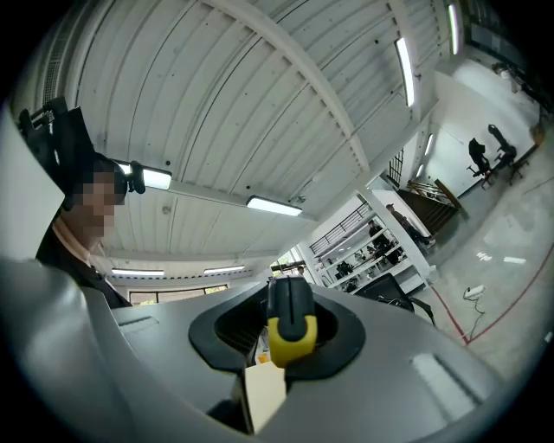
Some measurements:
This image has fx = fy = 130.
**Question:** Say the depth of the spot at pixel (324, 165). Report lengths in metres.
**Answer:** 2.23 meters

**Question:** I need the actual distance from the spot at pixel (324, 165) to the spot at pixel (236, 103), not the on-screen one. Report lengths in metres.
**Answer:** 1.74 meters

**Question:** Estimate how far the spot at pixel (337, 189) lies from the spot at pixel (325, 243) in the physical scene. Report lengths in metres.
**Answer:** 6.83 meters

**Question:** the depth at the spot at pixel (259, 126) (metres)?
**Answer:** 1.35 meters

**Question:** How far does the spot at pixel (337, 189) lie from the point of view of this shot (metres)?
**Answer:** 3.12 meters

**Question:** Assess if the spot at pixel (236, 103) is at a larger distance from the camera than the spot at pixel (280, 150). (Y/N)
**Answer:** N

